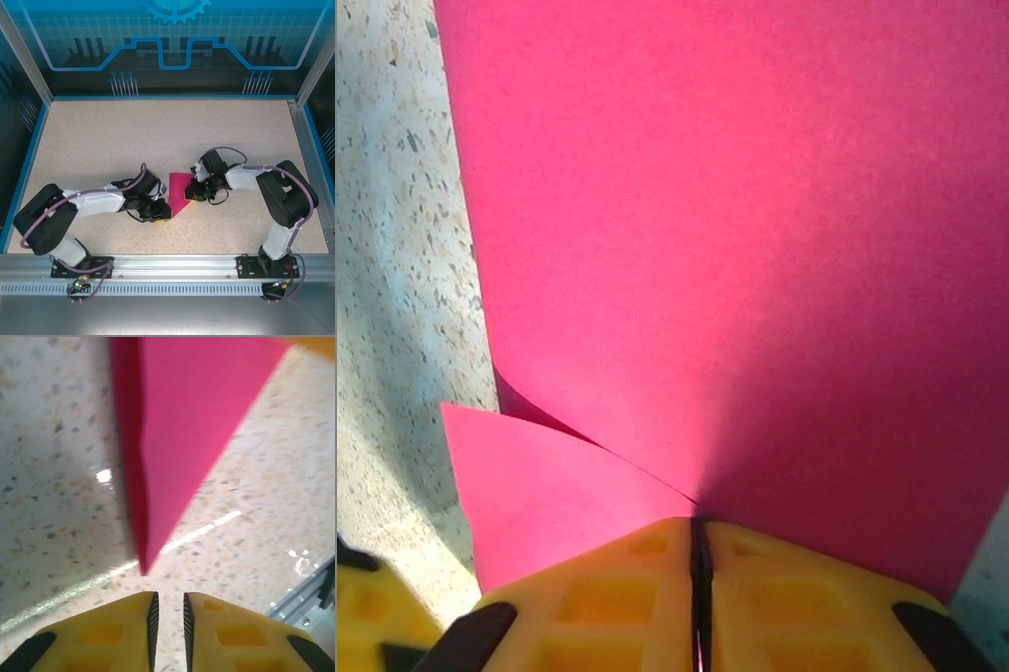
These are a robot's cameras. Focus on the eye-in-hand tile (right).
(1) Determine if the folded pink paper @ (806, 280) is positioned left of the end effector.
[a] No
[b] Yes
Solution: a
